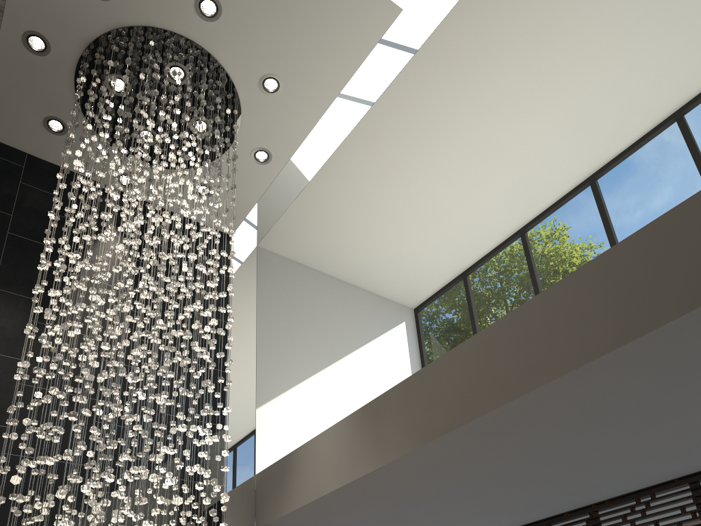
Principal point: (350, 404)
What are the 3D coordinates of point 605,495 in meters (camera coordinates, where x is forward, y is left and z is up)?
(4.83, -2.08, -0.74)

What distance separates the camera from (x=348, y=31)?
443 centimetres

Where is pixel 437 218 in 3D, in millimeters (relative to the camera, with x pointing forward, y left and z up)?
(6262, -919, 1973)

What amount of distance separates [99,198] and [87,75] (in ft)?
3.11

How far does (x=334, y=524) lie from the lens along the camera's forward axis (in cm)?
511

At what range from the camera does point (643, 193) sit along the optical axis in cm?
536

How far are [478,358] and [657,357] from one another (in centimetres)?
93

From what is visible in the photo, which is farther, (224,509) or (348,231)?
(348,231)

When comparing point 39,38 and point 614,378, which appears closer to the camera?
point 614,378

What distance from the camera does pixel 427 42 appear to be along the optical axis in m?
4.54

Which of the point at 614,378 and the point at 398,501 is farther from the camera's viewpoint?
the point at 398,501

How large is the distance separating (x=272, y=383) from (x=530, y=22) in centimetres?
368

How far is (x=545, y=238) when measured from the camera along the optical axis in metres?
6.20

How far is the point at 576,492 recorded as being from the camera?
470cm

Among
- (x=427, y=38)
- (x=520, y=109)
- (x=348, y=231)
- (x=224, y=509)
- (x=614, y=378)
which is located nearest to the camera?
(x=614, y=378)

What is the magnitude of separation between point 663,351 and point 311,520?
10.2ft

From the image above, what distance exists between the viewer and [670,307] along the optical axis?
249 centimetres

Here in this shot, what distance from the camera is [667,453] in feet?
13.1

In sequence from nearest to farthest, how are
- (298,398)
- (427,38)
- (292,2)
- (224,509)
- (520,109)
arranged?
(224,509) → (292,2) → (427,38) → (520,109) → (298,398)

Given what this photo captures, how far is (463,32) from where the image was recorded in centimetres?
449

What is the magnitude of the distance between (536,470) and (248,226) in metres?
3.90

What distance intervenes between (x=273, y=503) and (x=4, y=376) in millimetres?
2244

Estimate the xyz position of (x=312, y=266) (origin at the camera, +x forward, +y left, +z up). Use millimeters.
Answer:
(6820, 439, 1603)
